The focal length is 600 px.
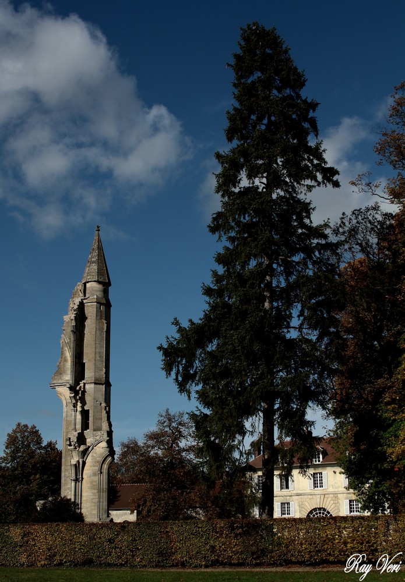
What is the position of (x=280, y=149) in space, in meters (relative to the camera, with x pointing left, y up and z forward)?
(-2.98, 5.39, 23.06)

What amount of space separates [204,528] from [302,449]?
167 inches

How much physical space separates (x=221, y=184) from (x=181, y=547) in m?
13.5

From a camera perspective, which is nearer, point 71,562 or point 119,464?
point 71,562

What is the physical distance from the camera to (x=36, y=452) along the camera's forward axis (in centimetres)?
5428

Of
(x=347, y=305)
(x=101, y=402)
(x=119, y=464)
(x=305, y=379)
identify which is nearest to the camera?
(x=305, y=379)

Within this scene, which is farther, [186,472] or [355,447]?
[186,472]

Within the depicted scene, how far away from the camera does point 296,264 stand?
22.5 m

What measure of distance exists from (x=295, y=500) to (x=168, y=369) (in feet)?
115

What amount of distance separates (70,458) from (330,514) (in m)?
27.8

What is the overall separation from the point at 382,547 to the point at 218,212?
13.0 m

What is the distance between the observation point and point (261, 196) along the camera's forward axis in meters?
22.7

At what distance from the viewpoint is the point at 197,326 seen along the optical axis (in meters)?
22.1

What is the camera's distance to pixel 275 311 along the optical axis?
2167cm

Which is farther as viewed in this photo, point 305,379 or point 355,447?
point 355,447

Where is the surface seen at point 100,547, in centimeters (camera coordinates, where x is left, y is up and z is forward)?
(368, -928, 2181)

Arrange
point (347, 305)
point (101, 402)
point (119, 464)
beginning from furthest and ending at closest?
1. point (119, 464)
2. point (101, 402)
3. point (347, 305)

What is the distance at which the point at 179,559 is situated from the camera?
20469mm

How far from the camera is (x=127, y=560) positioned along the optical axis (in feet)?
70.0

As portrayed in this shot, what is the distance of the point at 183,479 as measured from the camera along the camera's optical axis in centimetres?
3503

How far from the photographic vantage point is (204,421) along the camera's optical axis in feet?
69.8

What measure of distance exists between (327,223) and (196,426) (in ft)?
29.1

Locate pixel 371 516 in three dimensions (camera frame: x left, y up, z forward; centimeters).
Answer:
(-516, -690, 1847)
